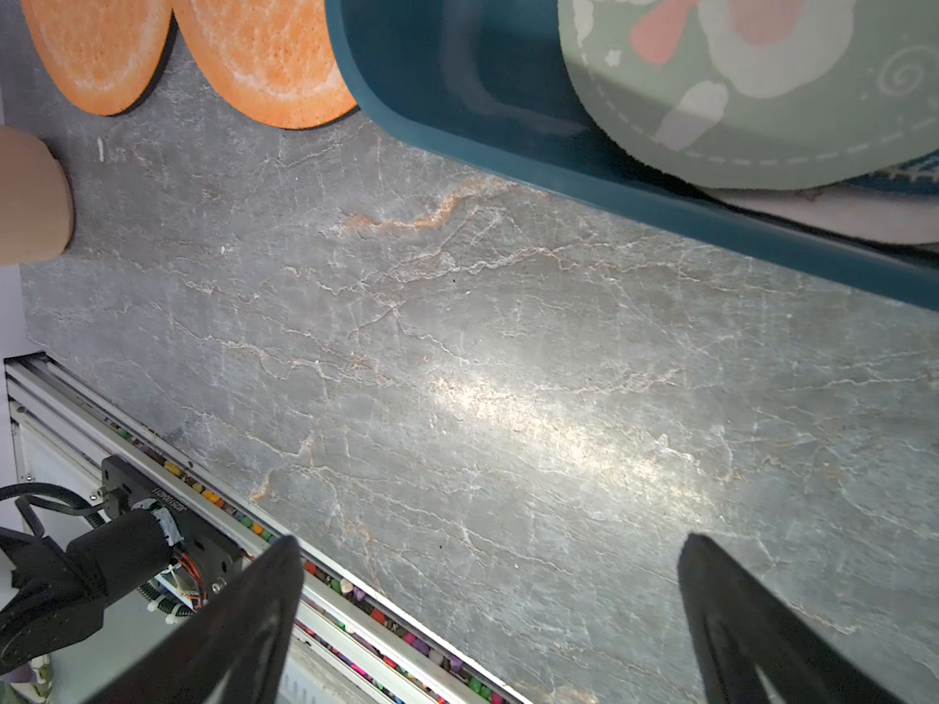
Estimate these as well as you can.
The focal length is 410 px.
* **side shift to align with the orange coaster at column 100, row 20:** left 284 millimeters
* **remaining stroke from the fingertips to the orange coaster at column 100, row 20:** 294 millimeters
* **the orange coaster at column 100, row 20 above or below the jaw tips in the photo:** above
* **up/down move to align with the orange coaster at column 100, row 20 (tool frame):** up 146 millimeters
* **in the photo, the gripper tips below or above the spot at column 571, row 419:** below
